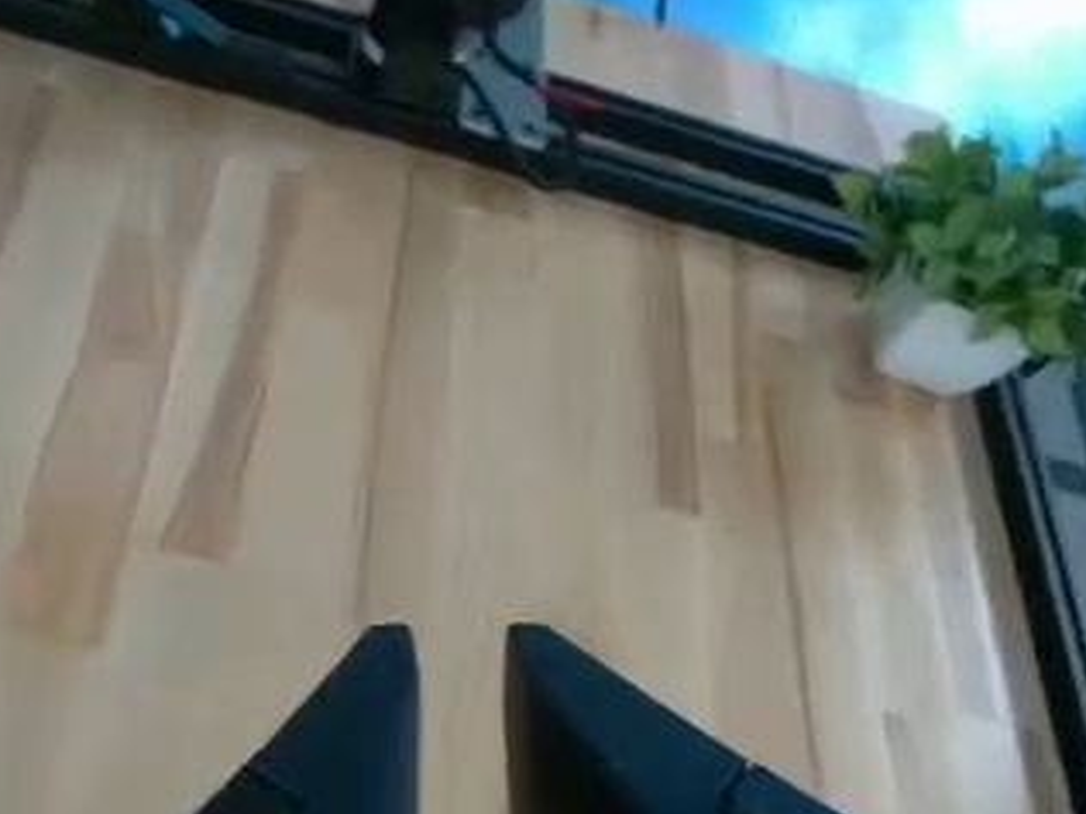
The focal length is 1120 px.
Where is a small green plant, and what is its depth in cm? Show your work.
Pixel: (1022, 245)
Edges: (1022, 158), (1025, 350)
Apparent span = √((1025 − 1022)² + (350 − 158)²) = 192 px
True span ≈ 9.4 cm
Depth = focal length × true span / apparent span = 1120 × 9.4 / 192 = 54.8 cm
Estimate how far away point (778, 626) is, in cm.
52.7
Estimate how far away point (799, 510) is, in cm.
56.7
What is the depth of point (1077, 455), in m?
1.969
